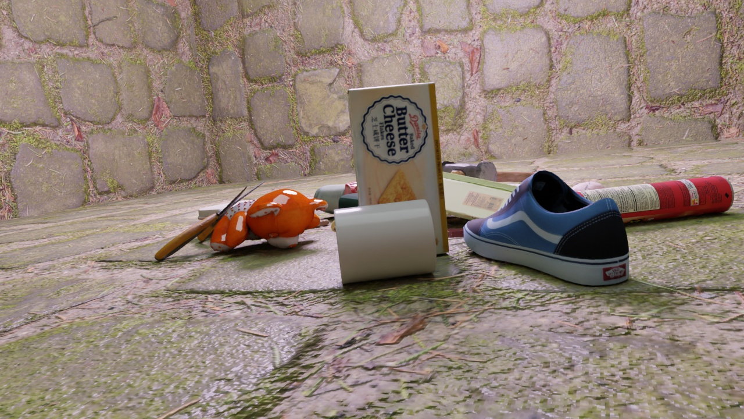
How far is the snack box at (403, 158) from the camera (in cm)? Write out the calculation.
Edge pixels: (422, 82), (437, 255)
Actual span across the line of sight ≈ 21.1 cm
Span in pixels = √((437 − 422)² + (255 − 82)²) = 174 px
Focal length ≈ 530 px
Depth = focal length × actual span ÷ span in pixels = 530 × 21.1 ÷ 174 = 64.3 cm
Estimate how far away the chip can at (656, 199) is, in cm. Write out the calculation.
Edge pixels: (591, 201), (731, 186)
Actual span across the line of sight ≈ 18.8 cm
Span in pixels = √((731 − 591)² + (201 − 186)²) = 141 px
Depth = focal length × actual span ÷ span in pixels = 530 × 18.8 ÷ 141 = 70.7 cm
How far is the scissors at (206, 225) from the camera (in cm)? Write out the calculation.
Edge pixels: (155, 259), (263, 182)
Actual span across the line of sight ≈ 22.2 cm
Span in pixels = √((263 − 155)² + (259 − 182)²) = 133 px
Depth = focal length × actual span ÷ span in pixels = 530 × 22.2 ÷ 133 = 88.5 cm
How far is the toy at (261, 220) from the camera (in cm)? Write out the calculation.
Edge pixels: (213, 230), (320, 224)
Actual span across the line of sight ≈ 16.7 cm
Span in pixels = √((320 − 213)² + (230 − 224)²) = 107 px
Depth = focal length × actual span ÷ span in pixels = 530 × 16.7 ÷ 107 = 82.7 cm
